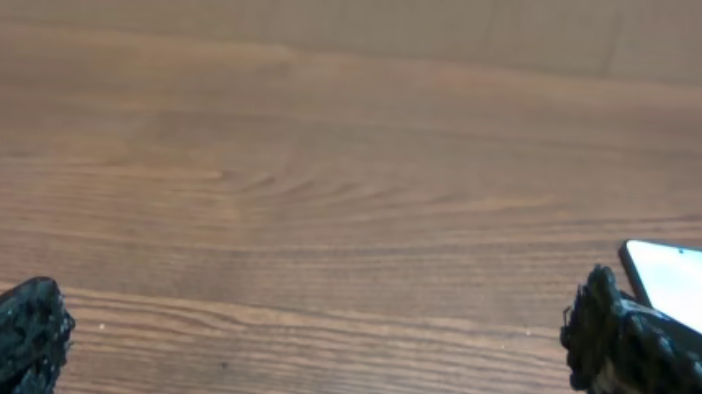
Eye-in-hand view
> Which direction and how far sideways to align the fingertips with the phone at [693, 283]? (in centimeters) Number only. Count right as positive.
22.6
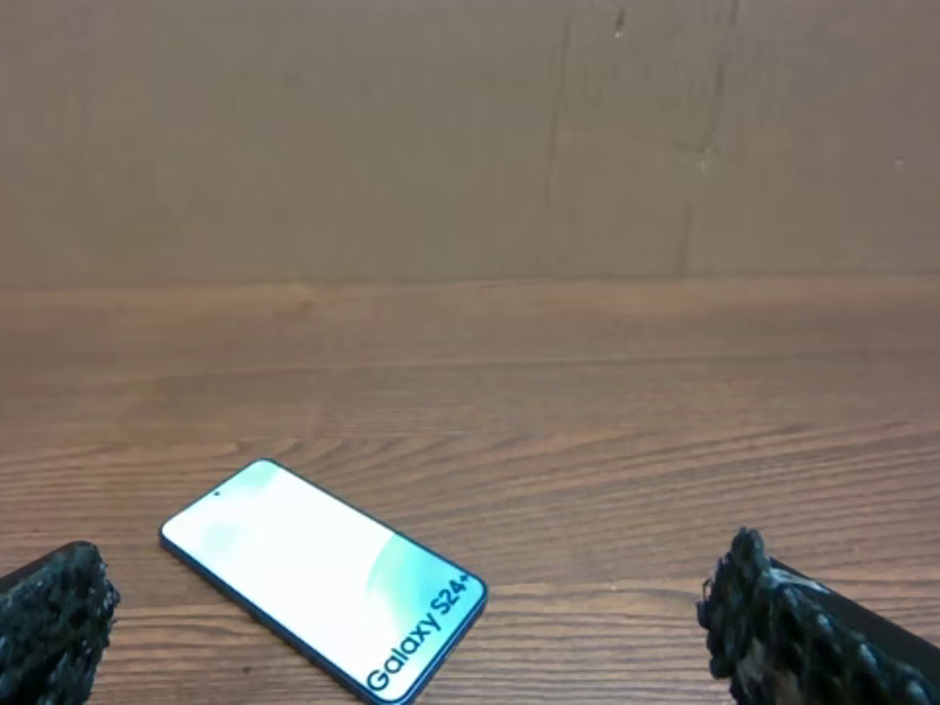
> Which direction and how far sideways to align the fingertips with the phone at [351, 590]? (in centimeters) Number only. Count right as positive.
-3.1
